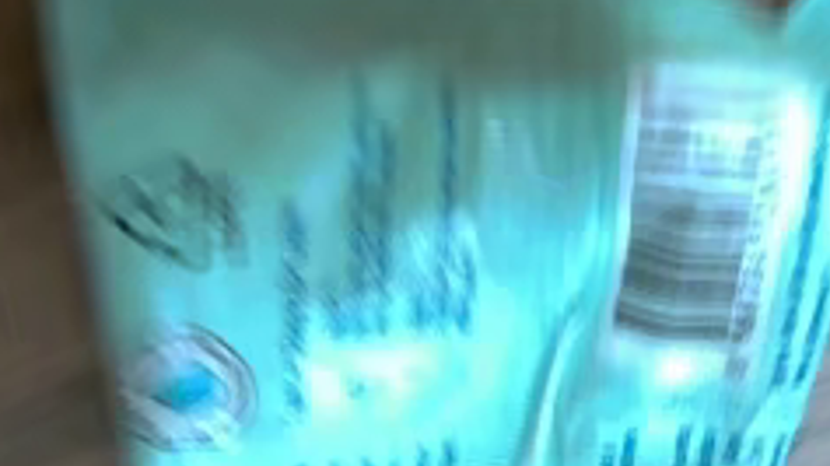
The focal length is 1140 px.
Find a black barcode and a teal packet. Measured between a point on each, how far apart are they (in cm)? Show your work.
Black barcode: at (698, 197), depth ~ 10.3 cm
Teal packet: at (481, 173), depth ~ 10.0 cm
Gap across the image ~ 1.9 cm
Depth gap = 10.3 - 10.0 = 0.3 cm
Straight-line distance = sqrt(gap across the image**2 + depth gap**2) = sqrt(1.9**2 + 0.3**2) = 1.9 cm
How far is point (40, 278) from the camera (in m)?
0.126
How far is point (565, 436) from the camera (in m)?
0.113
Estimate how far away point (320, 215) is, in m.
0.100
